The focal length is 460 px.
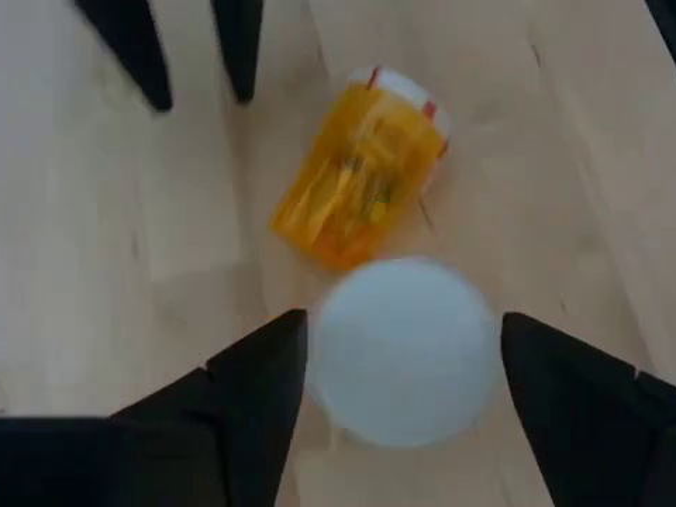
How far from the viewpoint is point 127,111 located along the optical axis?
0.23 metres

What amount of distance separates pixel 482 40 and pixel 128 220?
0.597 feet

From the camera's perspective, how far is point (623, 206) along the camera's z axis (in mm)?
181

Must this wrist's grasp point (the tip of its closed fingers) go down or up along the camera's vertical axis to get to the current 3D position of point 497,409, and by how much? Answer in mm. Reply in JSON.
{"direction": "down", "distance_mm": 39}

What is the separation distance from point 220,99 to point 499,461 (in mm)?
197

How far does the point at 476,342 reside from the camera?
0.360 ft

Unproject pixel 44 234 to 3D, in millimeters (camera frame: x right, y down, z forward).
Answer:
(-131, -8, 213)

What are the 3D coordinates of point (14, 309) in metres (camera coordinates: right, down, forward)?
(-0.139, 0.024, 0.205)

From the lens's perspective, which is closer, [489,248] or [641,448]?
[641,448]

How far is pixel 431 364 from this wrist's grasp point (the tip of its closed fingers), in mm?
8

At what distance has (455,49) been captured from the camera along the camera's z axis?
210 mm

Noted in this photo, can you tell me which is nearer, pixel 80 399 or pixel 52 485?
pixel 52 485

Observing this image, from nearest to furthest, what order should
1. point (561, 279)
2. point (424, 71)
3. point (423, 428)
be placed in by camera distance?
1. point (423, 428)
2. point (561, 279)
3. point (424, 71)

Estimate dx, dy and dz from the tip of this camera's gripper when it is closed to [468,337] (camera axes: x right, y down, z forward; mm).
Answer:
(14, 0, 1)

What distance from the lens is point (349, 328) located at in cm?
11.3

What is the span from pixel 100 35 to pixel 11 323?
0.13m

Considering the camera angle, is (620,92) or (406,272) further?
(620,92)

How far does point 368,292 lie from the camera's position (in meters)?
0.11

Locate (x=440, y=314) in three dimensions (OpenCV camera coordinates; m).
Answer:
(0.025, 0.015, 0.111)

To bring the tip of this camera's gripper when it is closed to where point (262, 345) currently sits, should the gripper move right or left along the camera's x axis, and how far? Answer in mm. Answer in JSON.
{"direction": "left", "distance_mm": 32}

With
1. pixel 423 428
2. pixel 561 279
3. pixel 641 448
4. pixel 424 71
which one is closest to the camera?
pixel 641 448

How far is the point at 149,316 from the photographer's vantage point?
19.6 cm

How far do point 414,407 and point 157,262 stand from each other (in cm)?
13.8

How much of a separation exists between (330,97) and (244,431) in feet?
0.57

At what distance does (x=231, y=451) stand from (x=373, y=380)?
2.07 inches

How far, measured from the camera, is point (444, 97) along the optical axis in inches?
8.06

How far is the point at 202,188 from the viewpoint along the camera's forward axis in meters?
0.21
